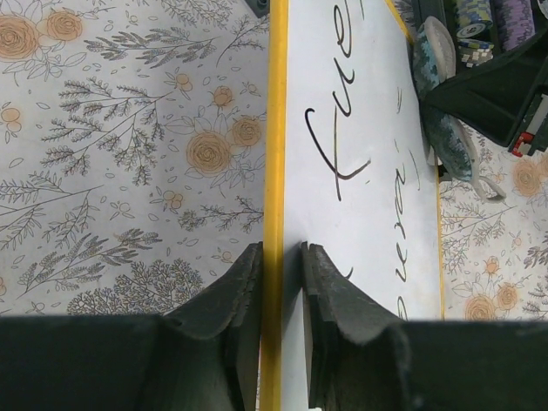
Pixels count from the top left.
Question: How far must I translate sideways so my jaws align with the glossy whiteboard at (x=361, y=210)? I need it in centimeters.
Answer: right: 3.8 centimeters

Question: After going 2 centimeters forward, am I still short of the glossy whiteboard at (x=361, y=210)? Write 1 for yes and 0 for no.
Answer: 1

